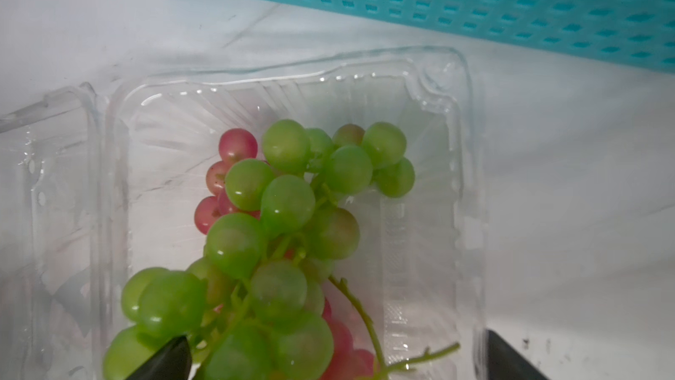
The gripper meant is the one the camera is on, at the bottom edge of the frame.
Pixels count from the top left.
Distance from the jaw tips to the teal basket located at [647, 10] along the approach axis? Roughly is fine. The teal basket located at [647, 10] is 4cm ahead.
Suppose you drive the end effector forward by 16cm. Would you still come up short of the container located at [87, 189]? No.
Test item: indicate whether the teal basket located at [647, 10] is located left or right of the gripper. Right.
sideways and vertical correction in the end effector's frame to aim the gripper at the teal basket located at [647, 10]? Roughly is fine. The gripper should go 10cm right and 10cm up.
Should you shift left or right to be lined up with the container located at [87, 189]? For the container located at [87, 189], it's left.
